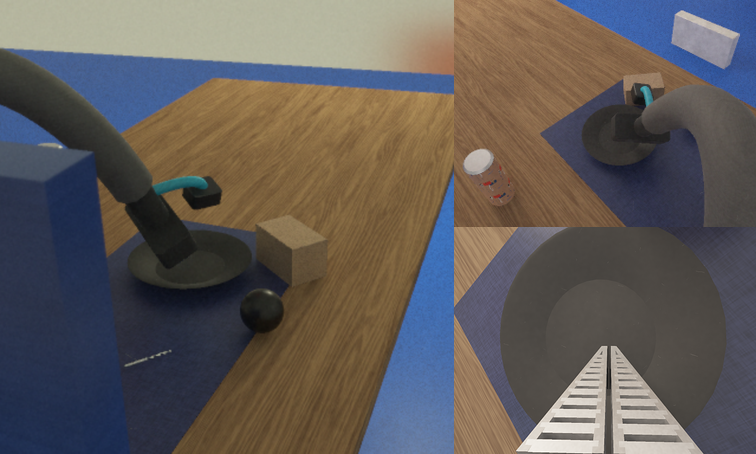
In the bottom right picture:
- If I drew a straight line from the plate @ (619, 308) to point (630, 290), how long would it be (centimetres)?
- 1.6 centimetres
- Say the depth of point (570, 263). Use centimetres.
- 12.2 centimetres
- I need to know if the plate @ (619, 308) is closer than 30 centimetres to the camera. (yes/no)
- Yes
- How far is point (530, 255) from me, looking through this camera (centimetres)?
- 12.3 centimetres
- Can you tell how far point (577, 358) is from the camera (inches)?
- 5.1 inches
